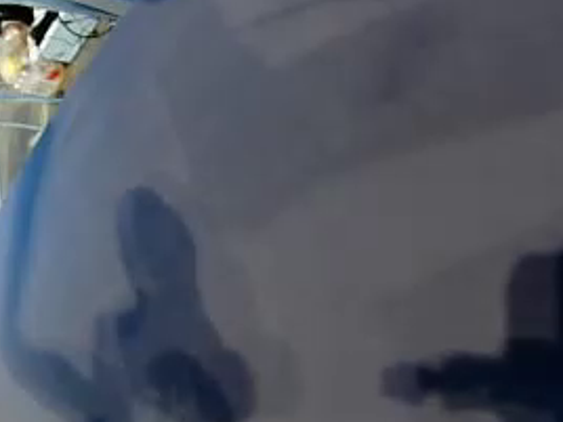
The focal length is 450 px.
### How far is pixel (395, 265) from where the picture was taken?
(A) 22.2 in
(B) 12.7 in
(B) 12.7 in

### How far are pixel (387, 110) and pixel (545, 234) from each other?
(A) 2.9 in
(B) 5.8 in
(B) 5.8 in

### Judging from the image, how far is pixel (549, 368) from pixel (395, 265)?
(A) 8.3 in
(B) 5.3 in
(C) 20.3 in
(D) 13.0 in
(B) 5.3 in

### Checking: how far is pixel (517, 416) from my camera right now?
(A) 18.0 in
(B) 9.8 in
(B) 9.8 in

### how far pixel (517, 416) from pixel (341, 378)
(A) 3.2 in
(B) 10.1 in
(C) 5.7 in
(D) 17.9 in
(C) 5.7 in

### Give me the range from the camera to pixel (341, 378).
(A) 13.1 in
(B) 27.1 in
(C) 116.8 in
(D) 56.3 in
(A) 13.1 in

### Between pixel (387, 110) and pixel (545, 234), what's closest to the camera?
(A) pixel (545, 234)
(B) pixel (387, 110)
(A) pixel (545, 234)

### distance from camera to pixel (486, 89)?
(A) 11.6 in
(B) 5.3 in
(C) 2.4 in
(D) 1.1 in
(A) 11.6 in

